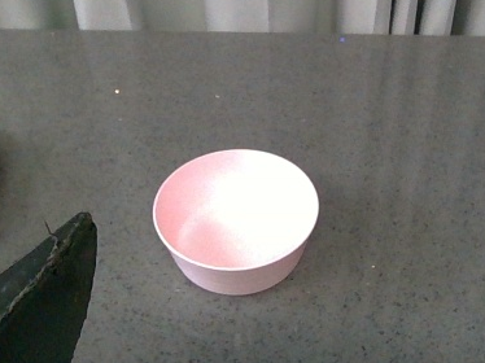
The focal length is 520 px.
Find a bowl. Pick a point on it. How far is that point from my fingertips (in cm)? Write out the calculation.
Where the fingertips would meet: pixel (308, 227), depth: about 10.0 cm
Bowl: pixel (236, 219), depth: about 42.5 cm
Forward = object depth - fingertip depth = 42.5 - 10.0 = 32.5 cm
Right of the fingertips: about -3.3 cm
Down from the fingertips: about 6.7 cm
Straight-line distance = sqrt(forward^2 + right^2 + down^2) = sqrt(32.5^2 + (-3.3)^2 + 6.7^2) = 33.3 cm
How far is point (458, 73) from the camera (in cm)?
63.9
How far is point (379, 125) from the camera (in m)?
0.544
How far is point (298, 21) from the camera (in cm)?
72.6
